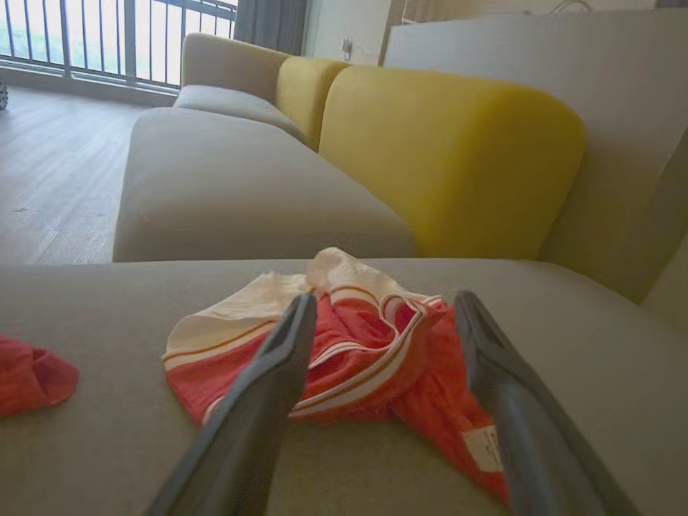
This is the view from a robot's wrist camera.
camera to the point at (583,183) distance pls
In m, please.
0.729 m

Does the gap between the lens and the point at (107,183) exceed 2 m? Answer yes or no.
no

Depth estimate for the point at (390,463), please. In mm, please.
227 mm

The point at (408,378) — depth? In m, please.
0.238 m

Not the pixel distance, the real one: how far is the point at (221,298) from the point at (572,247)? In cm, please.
76.0 cm

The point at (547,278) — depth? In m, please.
0.570 m

